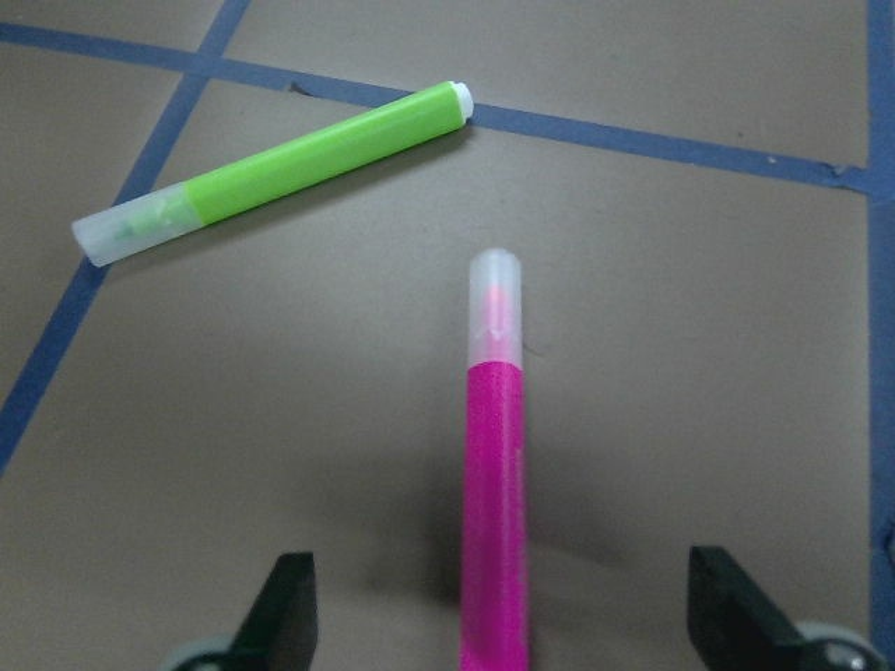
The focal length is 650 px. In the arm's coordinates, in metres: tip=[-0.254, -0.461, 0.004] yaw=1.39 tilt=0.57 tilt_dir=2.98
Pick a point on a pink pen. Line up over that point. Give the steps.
Pink pen: pixel (495, 573)
Going straight down, the gripper lands at: (498, 569)
Offset right in the picture ≈ -0.001 m
Offset up in the picture ≈ -0.001 m
Picture right, in the arm's axes = (cos(yaw), sin(yaw)) = (cos(1.39), sin(1.39)) = (0.180, 0.984)
Picture up, in the arm's axes = (-sin(yaw), cos(yaw)) = (-0.984, 0.180)
Move = offset right × picture right + offset up × picture up = -0.001 × (0.180, 0.984) + (-0.001) × (-0.984, 0.180) = (0.001, -0.001) m
New position = tip + move = (-0.254, -0.461) + (0.001, -0.001) = (-0.253, -0.462) m
Distance to move = √(0.001² + (-0.001)²) = 0.001 m
Lined up before moving (within 0.02 m)? 0.001 < 0.02, so yes
